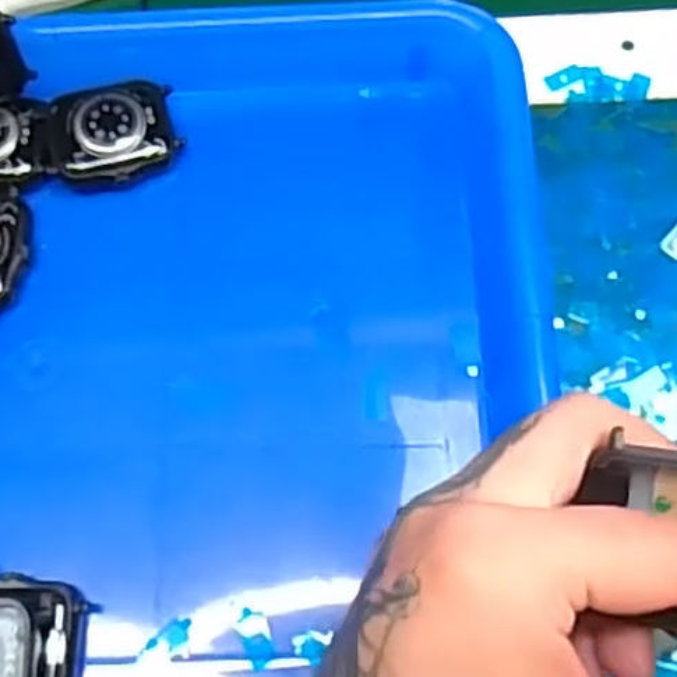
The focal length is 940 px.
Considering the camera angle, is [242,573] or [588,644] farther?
[242,573]

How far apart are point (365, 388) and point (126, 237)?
100 mm

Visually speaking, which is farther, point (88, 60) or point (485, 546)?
point (88, 60)

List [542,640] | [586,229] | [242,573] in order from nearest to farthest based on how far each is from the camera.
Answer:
[542,640]
[242,573]
[586,229]

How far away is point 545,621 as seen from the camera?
181 mm

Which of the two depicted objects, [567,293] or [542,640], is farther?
[567,293]

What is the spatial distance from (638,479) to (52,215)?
0.715ft

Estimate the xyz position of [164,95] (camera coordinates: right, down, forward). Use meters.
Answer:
(-0.064, -0.090, 0.342)

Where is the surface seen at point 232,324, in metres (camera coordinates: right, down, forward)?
(-0.036, -0.005, 0.318)

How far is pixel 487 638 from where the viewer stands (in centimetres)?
17.9

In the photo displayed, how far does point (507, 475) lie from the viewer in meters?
0.210

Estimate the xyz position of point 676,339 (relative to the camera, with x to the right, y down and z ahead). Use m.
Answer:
(0.113, 0.000, 0.312)

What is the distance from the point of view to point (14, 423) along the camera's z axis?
1.024ft

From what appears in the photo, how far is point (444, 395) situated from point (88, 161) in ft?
0.486

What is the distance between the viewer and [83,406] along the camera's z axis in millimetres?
313

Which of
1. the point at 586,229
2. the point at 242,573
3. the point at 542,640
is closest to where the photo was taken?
the point at 542,640

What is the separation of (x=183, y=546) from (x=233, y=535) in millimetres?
16

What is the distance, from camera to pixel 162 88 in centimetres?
34.3

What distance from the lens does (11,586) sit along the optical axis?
0.282 metres

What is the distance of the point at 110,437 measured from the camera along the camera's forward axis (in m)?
0.309

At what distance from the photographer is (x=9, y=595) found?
0.278m

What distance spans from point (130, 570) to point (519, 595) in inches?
6.07
